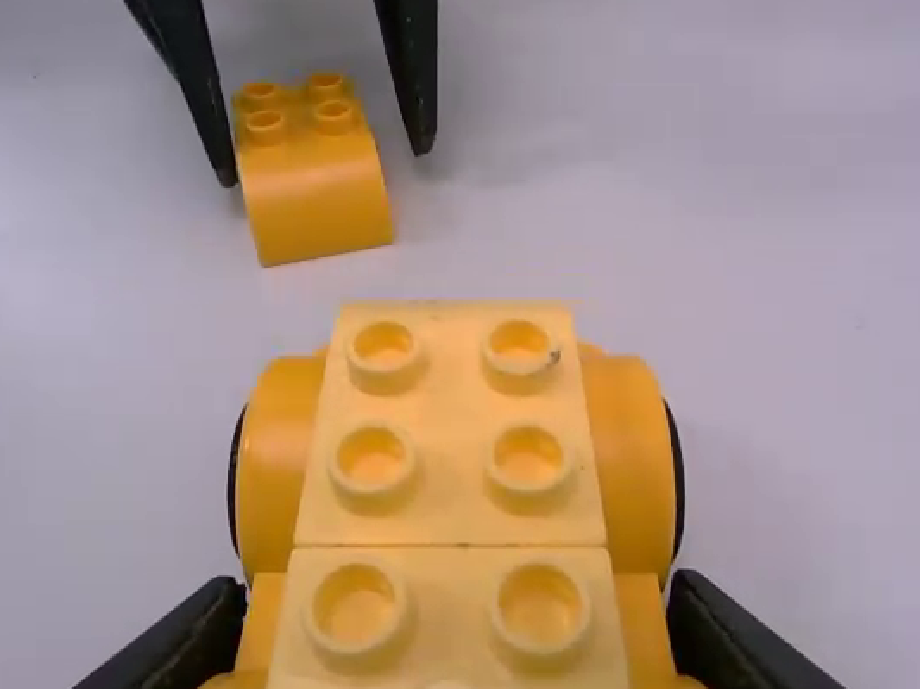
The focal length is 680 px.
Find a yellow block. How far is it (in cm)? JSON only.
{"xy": [306, 152], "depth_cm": 15.5}
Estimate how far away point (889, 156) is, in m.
0.185
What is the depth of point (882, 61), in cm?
22.3
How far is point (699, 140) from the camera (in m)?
0.193
